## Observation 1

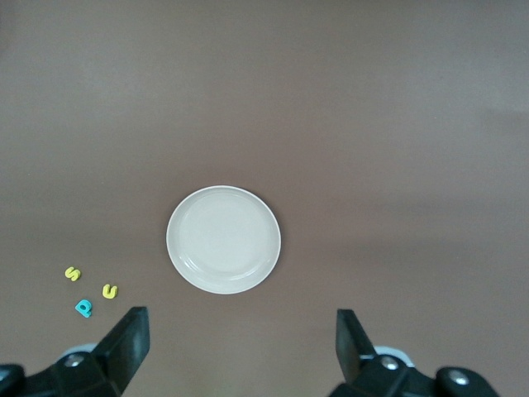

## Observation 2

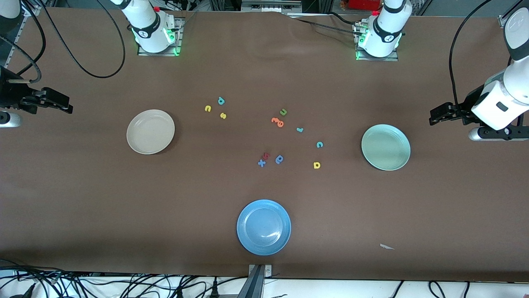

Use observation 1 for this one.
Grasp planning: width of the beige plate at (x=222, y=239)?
199 millimetres.
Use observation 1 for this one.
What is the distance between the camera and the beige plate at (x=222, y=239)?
576 millimetres.
